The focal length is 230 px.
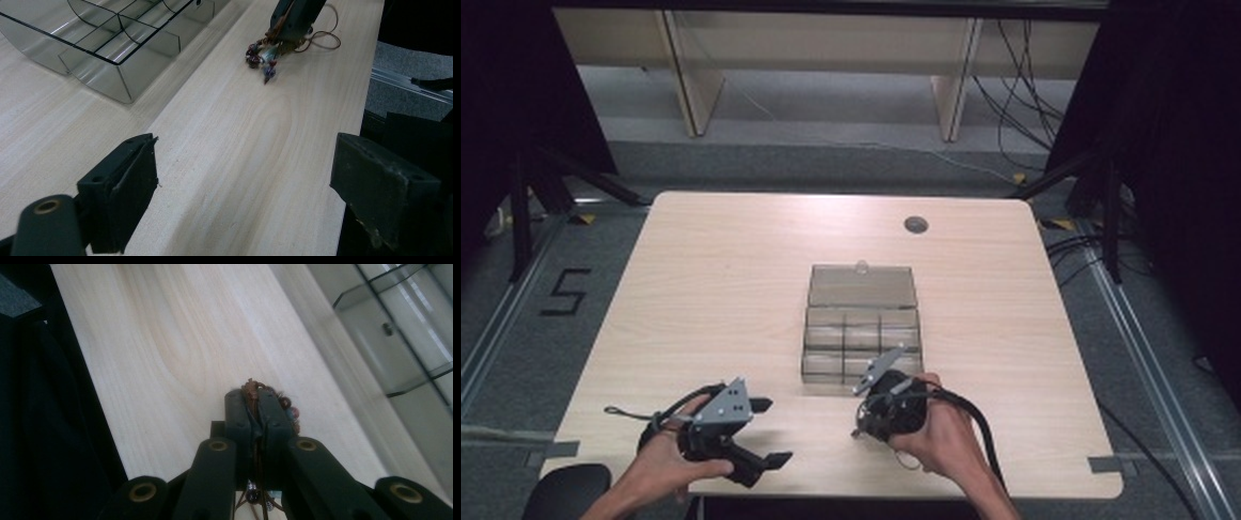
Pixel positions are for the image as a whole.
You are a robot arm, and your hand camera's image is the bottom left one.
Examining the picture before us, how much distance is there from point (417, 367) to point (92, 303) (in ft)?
0.711

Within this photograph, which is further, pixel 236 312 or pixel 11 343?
pixel 11 343

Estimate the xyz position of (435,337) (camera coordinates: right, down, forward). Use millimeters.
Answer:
(126, -33, 139)

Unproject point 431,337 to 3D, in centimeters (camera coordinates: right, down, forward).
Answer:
(12.3, -3.3, 13.9)

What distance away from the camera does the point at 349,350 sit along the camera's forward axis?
14.3 cm

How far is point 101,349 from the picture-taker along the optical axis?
0.521 feet

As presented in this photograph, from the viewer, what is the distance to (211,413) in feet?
0.475

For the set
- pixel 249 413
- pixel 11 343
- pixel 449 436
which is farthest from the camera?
pixel 11 343

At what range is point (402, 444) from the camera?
0.132m

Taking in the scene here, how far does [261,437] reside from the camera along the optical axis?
8.4cm

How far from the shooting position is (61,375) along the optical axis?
8.67 inches

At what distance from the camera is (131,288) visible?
0.540 feet

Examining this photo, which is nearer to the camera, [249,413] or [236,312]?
[249,413]

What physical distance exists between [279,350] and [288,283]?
4.7cm

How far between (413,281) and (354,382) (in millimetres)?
75

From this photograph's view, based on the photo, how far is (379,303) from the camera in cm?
14.5

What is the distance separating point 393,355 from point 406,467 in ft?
0.217
